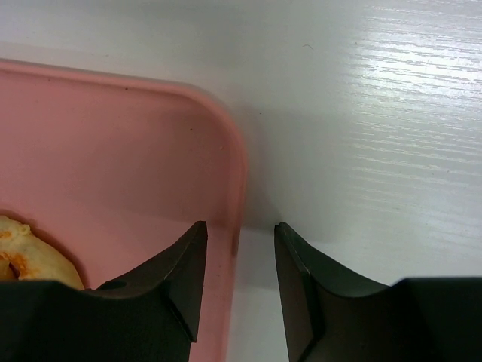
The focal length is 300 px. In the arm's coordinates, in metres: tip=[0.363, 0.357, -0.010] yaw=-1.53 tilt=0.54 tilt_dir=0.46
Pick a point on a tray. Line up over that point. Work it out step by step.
Tray: at (114, 161)
Going straight down, the gripper lands at: (243, 221)
Error right in the picture ≈ -0.070 m
Error up in the picture ≈ 0.028 m
Picture right, in the arm's axes = (cos(yaw), sin(yaw)) = (cos(-1.53), sin(-1.53)) = (0.041, -0.999)
Picture up, in the arm's axes = (-sin(yaw), cos(yaw)) = (0.999, 0.041)
Move = error right × picture right + error up × picture up = -0.070 × (0.041, -0.999) + 0.028 × (0.999, 0.041) = (0.025, 0.071) m
Target = tip + move = (0.363, 0.357) + (0.025, 0.071) = (0.388, 0.428) m
Length of the move = √(0.025² + 0.071²) = 0.075 m
Lined up before moving (within 0.02 m)? 0.075 ≥ 0.02, so no
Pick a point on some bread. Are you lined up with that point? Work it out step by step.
Bread: at (27, 258)
Going straight down, the gripper lands at: (243, 221)
Error right in the picture ≈ -0.128 m
Error up in the picture ≈ -0.031 m
Picture right, in the arm's axes = (cos(yaw), sin(yaw)) = (cos(-1.53), sin(-1.53)) = (0.041, -0.999)
Picture up, in the arm's axes = (-sin(yaw), cos(yaw)) = (0.999, 0.041)
Move = error right × picture right + error up × picture up = -0.128 × (0.041, -0.999) + (-0.031) × (0.999, 0.041) = (-0.036, 0.127) m
Target = tip + move = (0.363, 0.357) + (-0.036, 0.127) = (0.327, 0.484) m
Length of the move = √((-0.036)² + 0.127²) = 0.132 m
Lined up (within 0.02 m)? 0.132 ≥ 0.02, so no
